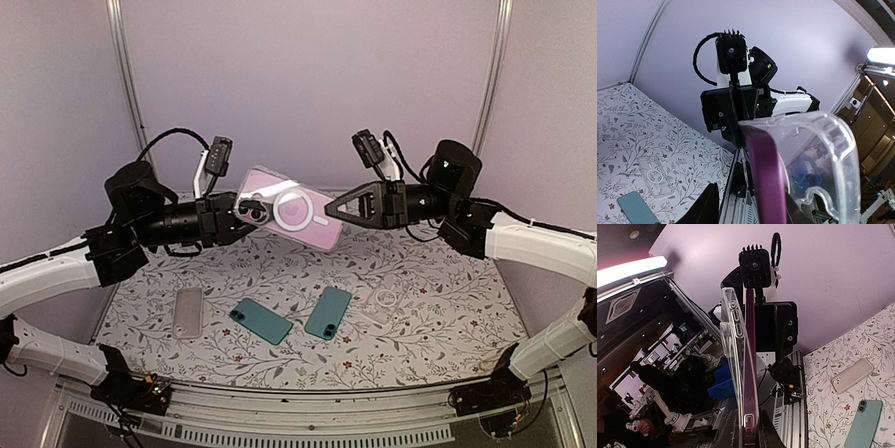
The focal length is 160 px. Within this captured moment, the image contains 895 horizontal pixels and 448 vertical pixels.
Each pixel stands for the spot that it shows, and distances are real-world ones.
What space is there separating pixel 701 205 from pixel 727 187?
1.844ft

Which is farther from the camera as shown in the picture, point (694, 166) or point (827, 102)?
point (827, 102)

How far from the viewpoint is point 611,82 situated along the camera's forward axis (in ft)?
2.002

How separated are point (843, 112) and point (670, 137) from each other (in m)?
0.812

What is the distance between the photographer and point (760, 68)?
282 mm

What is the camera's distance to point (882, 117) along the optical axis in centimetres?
310.9

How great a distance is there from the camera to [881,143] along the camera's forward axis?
3.284 m

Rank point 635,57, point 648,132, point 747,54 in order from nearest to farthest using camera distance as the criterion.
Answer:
point 747,54 → point 648,132 → point 635,57

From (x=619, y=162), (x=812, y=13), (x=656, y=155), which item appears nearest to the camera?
(x=619, y=162)

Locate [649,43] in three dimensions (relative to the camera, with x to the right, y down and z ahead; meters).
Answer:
(-0.508, -0.357, 0.699)

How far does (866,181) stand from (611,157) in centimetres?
374.1

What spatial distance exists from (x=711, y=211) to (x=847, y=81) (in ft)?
2.700

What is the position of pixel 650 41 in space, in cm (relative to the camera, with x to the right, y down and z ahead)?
(-50.5, -36.9, 69.5)

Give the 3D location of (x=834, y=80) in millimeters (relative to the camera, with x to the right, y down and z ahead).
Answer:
(437, -144, 677)

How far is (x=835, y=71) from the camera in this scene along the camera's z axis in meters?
0.666

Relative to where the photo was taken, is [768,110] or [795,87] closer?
[768,110]

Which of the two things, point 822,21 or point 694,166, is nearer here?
point 694,166

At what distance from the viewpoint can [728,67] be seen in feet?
0.641

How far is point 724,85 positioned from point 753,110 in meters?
0.071

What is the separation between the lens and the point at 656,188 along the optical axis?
0.385 m

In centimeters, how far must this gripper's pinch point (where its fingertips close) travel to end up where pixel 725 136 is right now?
11.9

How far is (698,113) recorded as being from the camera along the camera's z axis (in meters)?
0.783

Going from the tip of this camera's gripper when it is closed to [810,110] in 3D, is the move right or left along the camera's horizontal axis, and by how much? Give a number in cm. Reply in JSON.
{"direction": "right", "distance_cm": 21.1}

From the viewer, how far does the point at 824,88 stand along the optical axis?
697mm

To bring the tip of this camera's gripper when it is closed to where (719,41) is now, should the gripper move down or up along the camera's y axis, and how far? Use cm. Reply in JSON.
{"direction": "up", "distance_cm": 12.9}

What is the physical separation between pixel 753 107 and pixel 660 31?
77.3cm

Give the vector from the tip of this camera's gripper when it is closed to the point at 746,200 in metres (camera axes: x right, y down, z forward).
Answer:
(0.006, 0.300, 0.458)
